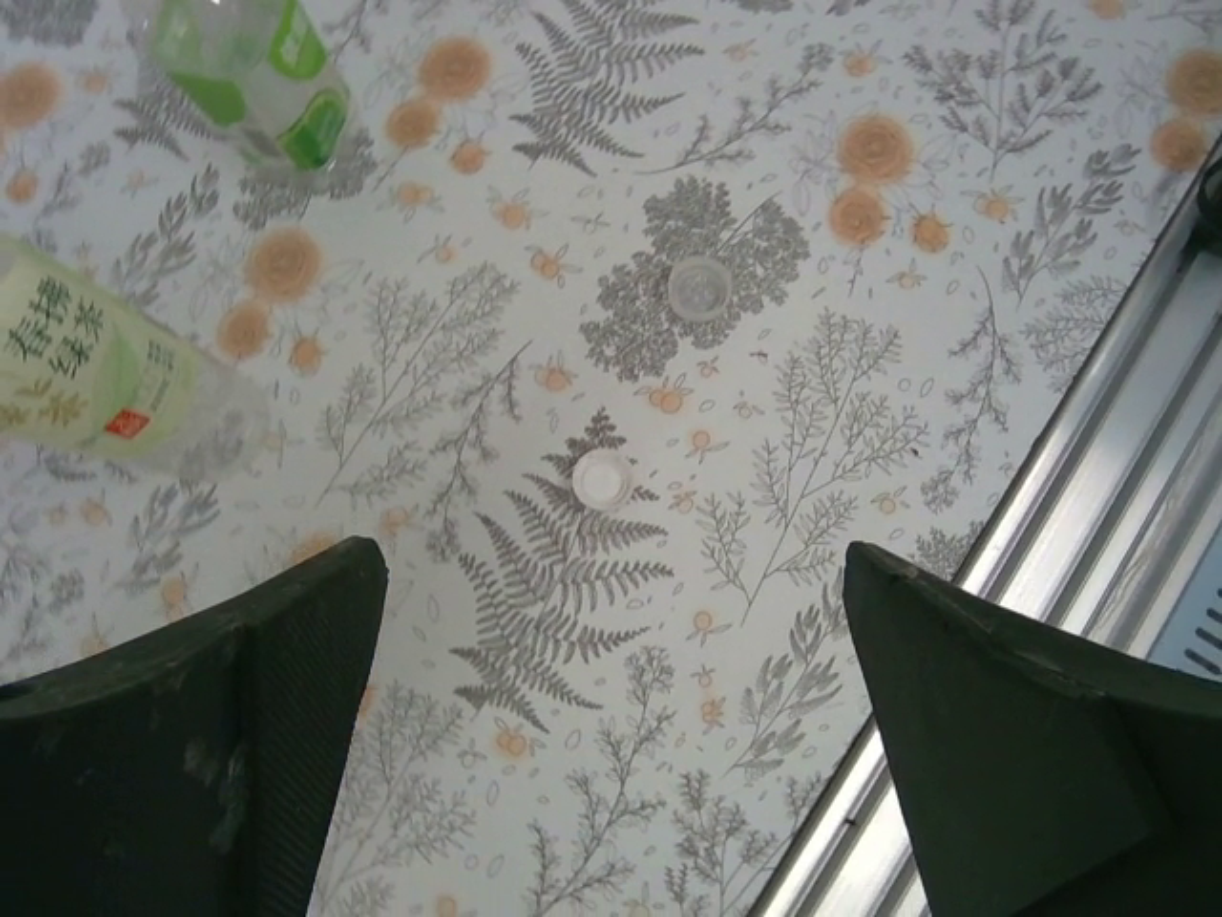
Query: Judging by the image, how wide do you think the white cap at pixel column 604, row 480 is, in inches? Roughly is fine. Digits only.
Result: 1
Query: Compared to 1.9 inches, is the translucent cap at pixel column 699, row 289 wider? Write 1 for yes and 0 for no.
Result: 0
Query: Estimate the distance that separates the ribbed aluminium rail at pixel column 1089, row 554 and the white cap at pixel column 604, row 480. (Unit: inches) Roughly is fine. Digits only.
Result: 9
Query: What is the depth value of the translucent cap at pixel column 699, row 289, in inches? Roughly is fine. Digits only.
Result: 15
